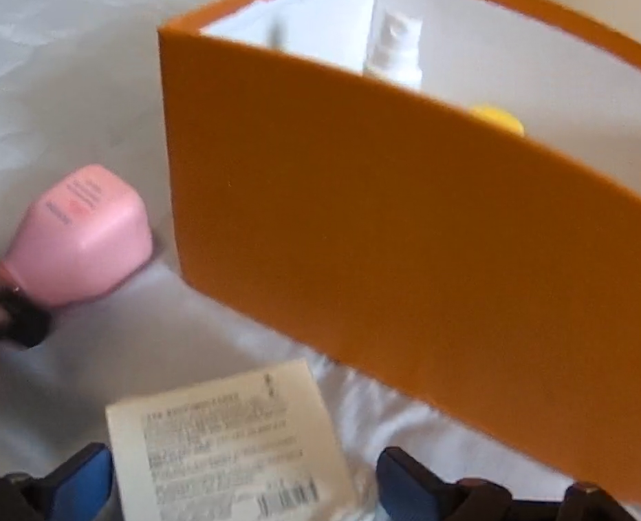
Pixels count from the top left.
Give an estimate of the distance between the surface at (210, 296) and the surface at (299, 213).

~65 mm

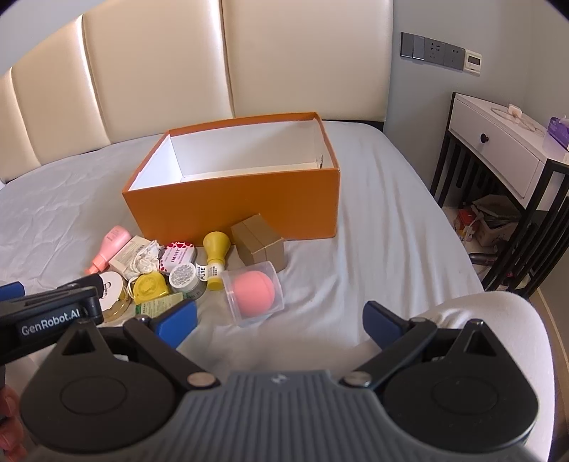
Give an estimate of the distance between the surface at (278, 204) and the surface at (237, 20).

~552 mm

